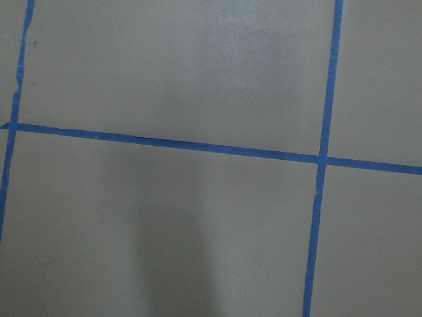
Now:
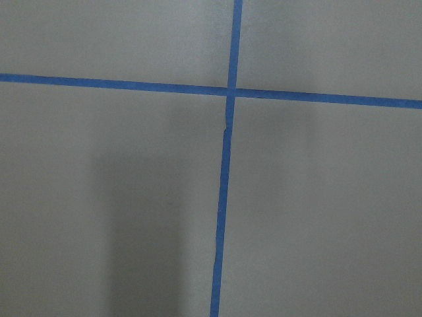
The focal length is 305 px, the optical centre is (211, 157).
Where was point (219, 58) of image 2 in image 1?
[311, 127]
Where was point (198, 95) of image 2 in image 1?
[290, 161]
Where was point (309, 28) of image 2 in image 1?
[398, 103]
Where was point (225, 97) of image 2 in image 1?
[315, 164]
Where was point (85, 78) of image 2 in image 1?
[182, 141]
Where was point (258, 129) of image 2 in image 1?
[346, 197]
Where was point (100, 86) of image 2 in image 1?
[196, 149]
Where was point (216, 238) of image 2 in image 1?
[302, 298]
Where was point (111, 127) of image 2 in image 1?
[205, 188]
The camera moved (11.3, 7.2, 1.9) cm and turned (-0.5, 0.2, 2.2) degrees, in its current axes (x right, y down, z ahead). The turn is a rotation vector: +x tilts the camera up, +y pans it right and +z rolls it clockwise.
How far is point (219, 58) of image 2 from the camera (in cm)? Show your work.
Match in image 1: (311, 127)
Lens distortion: small
Without the rotation = (311, 127) rotated by (0.5, -0.2, -2.2) degrees = (309, 121)
Parallax in x = 309 - 219 = 90 px
Pixels from centre = 309 - 211 = 98 px
Depth = (focal length * move right - pixels from centre * move ahead) / parallax = (305 * 11.3 - 98 * 1.9) / 90 = (3446.5 - 186.2) / 90 = 3260.3 / 90 = 36.2 cm
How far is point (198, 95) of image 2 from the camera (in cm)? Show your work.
Match in image 1: (290, 161)
Lens distortion: small
Without the rotation = (290, 161) rotated by (0.5, -0.2, -2.2) degrees = (289, 155)
Parallax in x = 289 - 198 = 91 px
Pixels from centre = 289 - 211 = 78 px
Depth = (focal length * move right - pixels from centre * move ahead) / parallax = (305 * 11.3 - 78 * 1.9) / 91 = (3446.5 - 148.2) / 91 = 3298.3 / 91 = 36.2 cm
